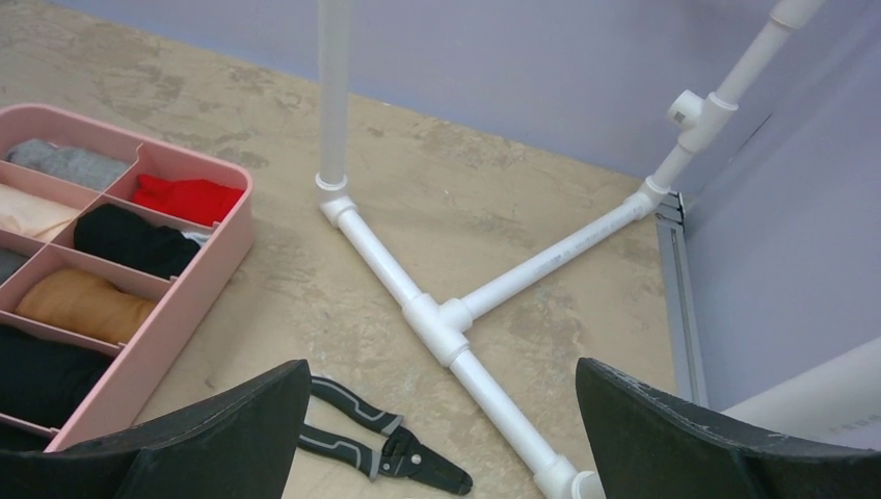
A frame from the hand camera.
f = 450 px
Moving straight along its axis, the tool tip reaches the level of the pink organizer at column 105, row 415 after 6.9 cm.
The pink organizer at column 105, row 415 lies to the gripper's left.
